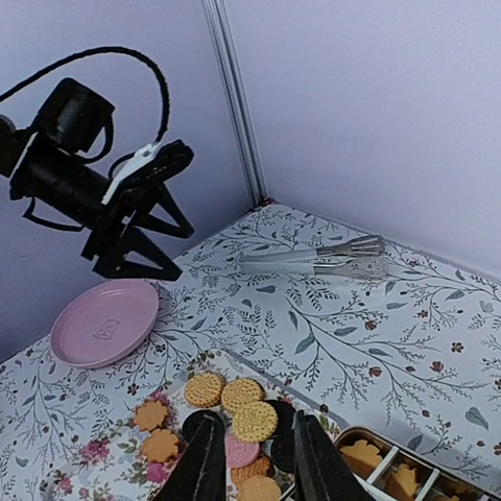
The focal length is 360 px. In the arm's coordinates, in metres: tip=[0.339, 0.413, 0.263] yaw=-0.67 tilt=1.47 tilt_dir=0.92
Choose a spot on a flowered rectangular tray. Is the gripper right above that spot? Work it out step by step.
Flowered rectangular tray: at (110, 470)
Spot straight below the gripper: below the picture
Offset right in the picture ≈ -0.220 m
Offset up in the picture ≈ 0.096 m
Picture right, in the arm's axes = (cos(yaw), sin(yaw)) = (cos(-0.67), sin(-0.67)) = (0.784, -0.621)
Picture up, in the arm's axes = (-sin(yaw), cos(yaw)) = (0.621, 0.784)
Move = offset right × picture right + offset up × picture up = -0.220 × (0.784, -0.621) + 0.096 × (0.621, 0.784) = (-0.113, 0.212) m
Target = tip + move = (0.339, 0.413) + (-0.113, 0.212) = (0.226, 0.625) m
Distance to move = √((-0.113)² + 0.212²) = 0.240 m
Lined up (within 0.02 m)? 0.240 ≥ 0.02, so no
